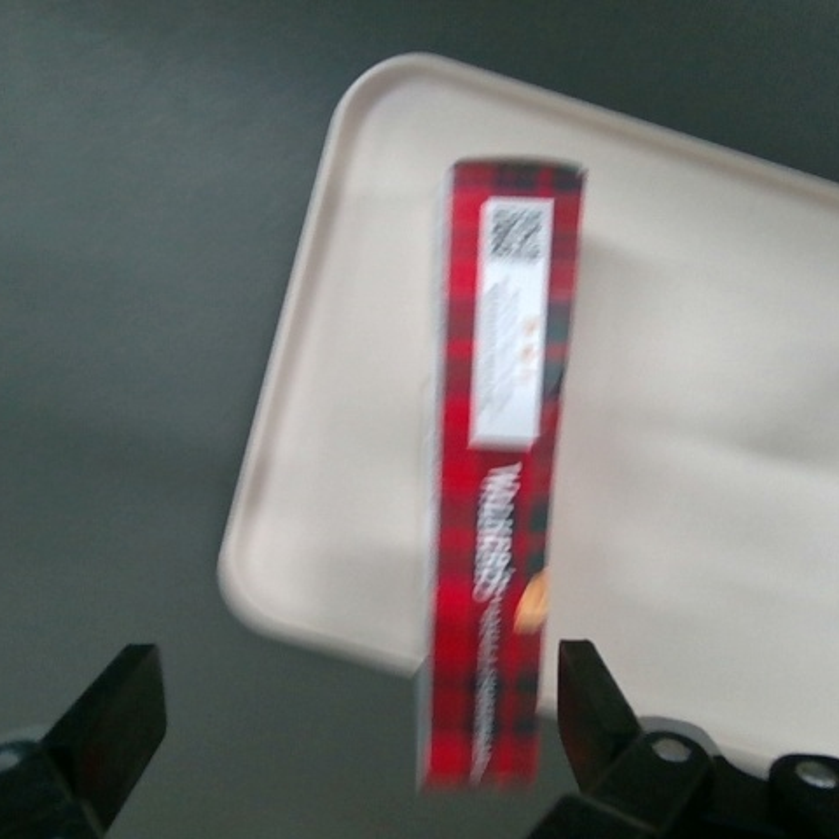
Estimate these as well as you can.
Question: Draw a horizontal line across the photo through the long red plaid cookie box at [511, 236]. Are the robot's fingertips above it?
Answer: no

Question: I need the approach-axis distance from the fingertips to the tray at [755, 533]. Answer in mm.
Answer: 158 mm

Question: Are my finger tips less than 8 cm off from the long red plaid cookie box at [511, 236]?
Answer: no

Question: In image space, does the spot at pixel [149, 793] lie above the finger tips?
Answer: no

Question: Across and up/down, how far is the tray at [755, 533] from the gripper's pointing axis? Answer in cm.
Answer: right 18.2 cm, down 2.5 cm

